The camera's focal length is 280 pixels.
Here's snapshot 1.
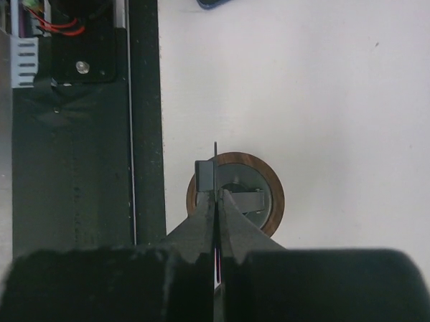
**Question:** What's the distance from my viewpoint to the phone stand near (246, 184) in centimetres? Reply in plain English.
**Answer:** In camera coordinates, the phone stand near (246, 184) has a depth of 26.6 centimetres.

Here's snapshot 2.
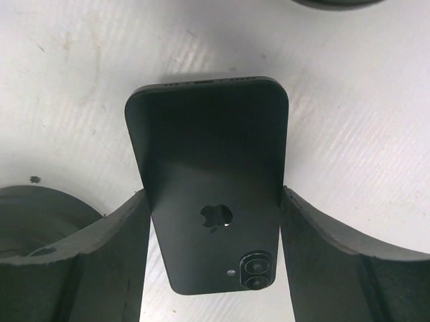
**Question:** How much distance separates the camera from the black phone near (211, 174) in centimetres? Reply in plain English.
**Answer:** From the viewpoint of this photo, the black phone near (211, 174) is 13.9 centimetres away.

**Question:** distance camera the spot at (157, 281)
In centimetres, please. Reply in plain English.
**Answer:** Relative to the camera, the spot at (157, 281) sits at a depth of 19.9 centimetres.

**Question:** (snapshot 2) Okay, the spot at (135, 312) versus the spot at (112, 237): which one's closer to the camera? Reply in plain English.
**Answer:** Measured from the camera, the closer of the spot at (135, 312) and the spot at (112, 237) is the spot at (112, 237).

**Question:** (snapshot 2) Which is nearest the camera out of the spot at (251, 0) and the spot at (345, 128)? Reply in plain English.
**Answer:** Measured from the camera, the closer of the spot at (251, 0) and the spot at (345, 128) is the spot at (251, 0).

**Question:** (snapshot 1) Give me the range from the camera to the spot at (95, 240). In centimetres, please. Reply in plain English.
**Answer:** From where the picture was taken, the spot at (95, 240) is about 31.1 centimetres away.

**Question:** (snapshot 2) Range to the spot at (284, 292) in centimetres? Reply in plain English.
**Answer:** Judging by eye, the spot at (284, 292) is 20.1 centimetres from the camera.

